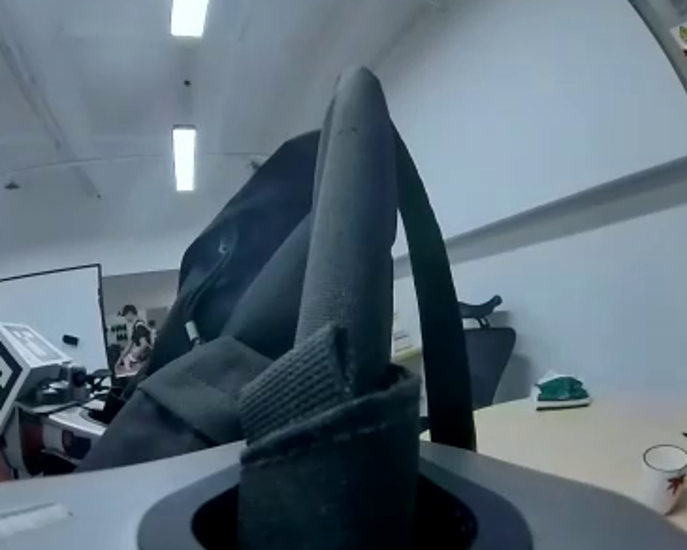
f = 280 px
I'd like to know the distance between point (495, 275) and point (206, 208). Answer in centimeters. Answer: roughly 358.6 centimeters
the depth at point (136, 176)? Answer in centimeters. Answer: roughly 298.2 centimeters
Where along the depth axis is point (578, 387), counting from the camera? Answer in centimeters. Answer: roughly 62.9 centimeters
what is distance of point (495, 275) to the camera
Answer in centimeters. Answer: roughly 156.6 centimeters
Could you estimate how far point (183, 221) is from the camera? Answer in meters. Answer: roughly 3.498 meters
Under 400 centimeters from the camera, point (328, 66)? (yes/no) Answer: yes
